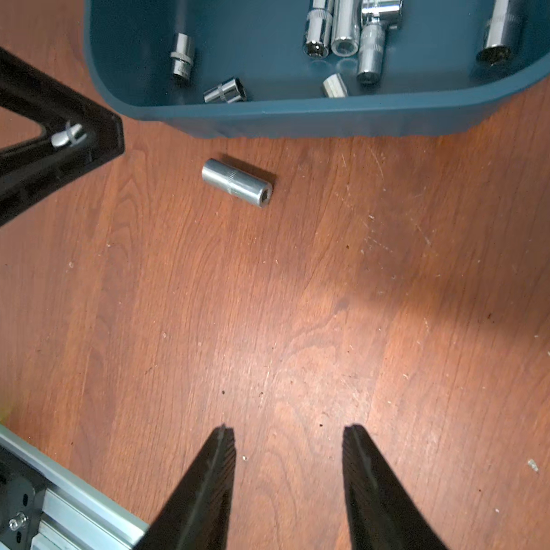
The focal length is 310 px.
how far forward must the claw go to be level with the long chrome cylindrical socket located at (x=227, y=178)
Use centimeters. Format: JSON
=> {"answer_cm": 14.4}
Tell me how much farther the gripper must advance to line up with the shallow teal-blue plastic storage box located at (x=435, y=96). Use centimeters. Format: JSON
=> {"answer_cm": 7.3}
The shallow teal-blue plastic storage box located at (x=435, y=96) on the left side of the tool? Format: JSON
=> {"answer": false}
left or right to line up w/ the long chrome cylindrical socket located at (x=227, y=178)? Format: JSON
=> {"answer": "left"}
